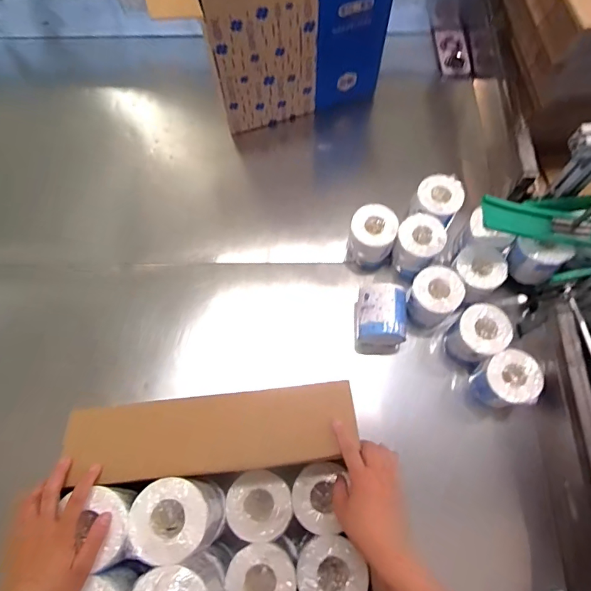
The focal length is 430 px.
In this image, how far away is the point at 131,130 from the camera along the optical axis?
1.214 meters

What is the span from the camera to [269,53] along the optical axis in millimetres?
951

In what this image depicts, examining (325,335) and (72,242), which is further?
(72,242)

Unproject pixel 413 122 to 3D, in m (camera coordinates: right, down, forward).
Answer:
(0.439, -0.641, 1.606)

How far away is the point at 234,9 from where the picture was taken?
0.837 m

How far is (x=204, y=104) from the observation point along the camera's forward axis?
50.75 inches

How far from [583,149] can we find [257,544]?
857mm

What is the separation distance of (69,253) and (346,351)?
2.840 ft

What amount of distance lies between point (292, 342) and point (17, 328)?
34.10 inches

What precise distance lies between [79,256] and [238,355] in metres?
0.640

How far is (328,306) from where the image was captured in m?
1.004

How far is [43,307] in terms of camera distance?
1320 millimetres

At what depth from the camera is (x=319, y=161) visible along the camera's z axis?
4.428ft

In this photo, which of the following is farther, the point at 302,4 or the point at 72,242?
the point at 72,242

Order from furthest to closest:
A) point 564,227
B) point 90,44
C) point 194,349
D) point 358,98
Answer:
point 90,44 → point 358,98 → point 194,349 → point 564,227

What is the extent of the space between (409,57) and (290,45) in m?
0.668

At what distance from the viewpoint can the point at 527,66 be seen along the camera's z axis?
102.8 cm

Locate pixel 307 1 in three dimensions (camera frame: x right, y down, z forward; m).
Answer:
(0.023, -0.591, 0.869)

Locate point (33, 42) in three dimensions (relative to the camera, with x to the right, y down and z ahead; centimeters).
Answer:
(-82.8, -79.8, 136.8)

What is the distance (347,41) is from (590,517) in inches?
41.53

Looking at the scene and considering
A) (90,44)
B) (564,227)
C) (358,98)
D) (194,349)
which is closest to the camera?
(564,227)

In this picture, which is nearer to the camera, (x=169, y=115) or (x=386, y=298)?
(x=386, y=298)

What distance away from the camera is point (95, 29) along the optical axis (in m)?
1.414
